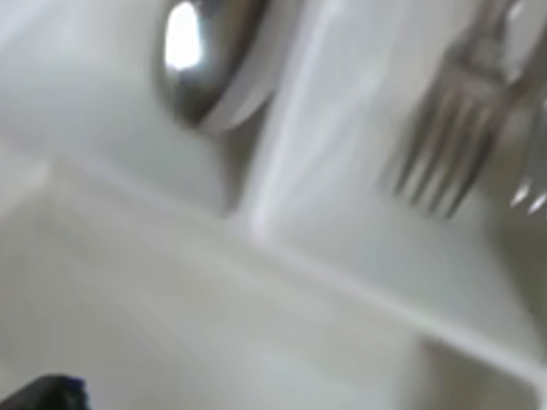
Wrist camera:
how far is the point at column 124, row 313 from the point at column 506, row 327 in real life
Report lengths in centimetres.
15.6

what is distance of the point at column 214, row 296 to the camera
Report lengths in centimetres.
34.4

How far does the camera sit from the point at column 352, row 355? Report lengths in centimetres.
33.2

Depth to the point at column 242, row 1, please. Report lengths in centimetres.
27.9

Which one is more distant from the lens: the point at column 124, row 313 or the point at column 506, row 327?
point at column 124, row 313

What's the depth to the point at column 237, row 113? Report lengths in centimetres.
28.2

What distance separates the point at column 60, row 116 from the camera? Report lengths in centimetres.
29.9

